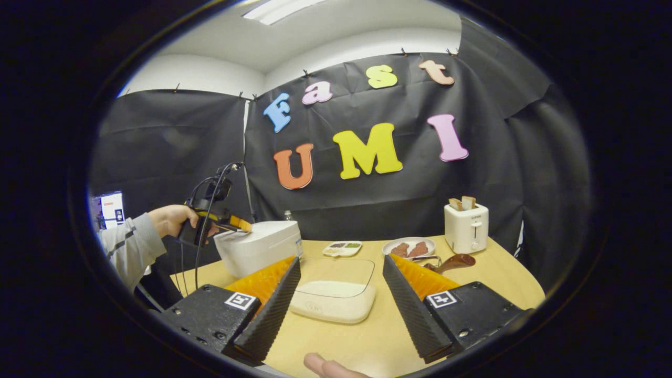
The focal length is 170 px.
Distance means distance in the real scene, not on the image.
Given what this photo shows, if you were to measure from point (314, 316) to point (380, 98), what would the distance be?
1155mm

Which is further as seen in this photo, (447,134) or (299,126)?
(299,126)

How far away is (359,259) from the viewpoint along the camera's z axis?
594 millimetres

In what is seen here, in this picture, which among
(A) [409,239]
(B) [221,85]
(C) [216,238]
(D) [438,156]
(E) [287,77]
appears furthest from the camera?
(E) [287,77]

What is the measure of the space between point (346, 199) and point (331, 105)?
69.9 cm

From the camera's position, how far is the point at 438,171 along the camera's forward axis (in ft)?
2.523

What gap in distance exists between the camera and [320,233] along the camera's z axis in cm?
100.5

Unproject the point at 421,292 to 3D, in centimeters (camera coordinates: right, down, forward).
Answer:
(5.4, 7.4, 8.3)

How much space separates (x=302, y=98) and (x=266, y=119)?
35.7cm

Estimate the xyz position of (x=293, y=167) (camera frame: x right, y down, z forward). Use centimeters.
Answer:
(-29.5, -18.8, 107.6)

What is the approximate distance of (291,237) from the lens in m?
0.555

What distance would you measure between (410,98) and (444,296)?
42.29 inches

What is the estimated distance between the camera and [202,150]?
3.377 feet

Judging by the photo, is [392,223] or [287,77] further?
[287,77]

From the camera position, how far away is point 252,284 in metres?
0.092

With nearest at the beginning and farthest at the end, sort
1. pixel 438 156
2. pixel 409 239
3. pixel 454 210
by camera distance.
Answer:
pixel 454 210 < pixel 409 239 < pixel 438 156

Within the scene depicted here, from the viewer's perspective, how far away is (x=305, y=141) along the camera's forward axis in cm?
104.5

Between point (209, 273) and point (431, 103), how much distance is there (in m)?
1.466

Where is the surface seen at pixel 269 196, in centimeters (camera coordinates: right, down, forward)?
(-48.7, 3.3, 112.8)

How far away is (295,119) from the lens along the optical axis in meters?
1.079

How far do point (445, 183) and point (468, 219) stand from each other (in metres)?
0.415

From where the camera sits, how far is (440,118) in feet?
2.401

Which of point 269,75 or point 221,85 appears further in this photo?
point 269,75
